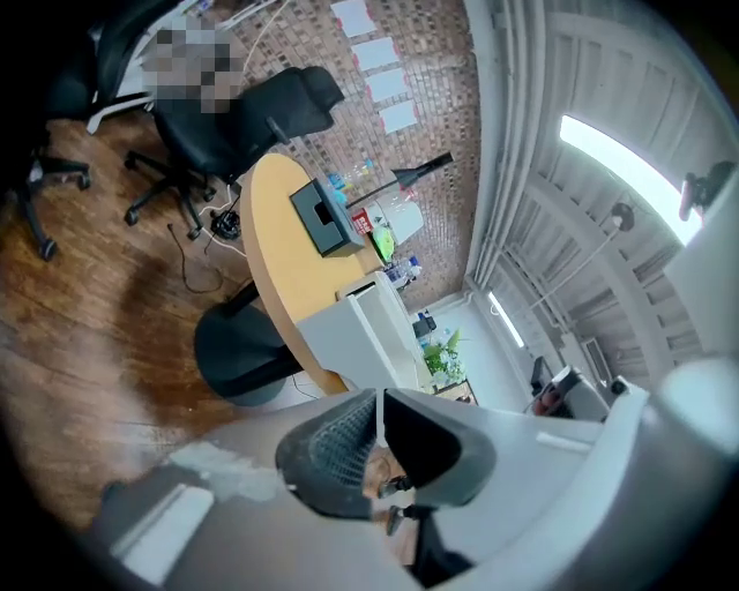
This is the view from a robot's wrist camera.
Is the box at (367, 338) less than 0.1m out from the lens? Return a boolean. false
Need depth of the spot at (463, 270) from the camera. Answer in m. 3.309m
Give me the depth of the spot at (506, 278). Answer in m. 2.430m
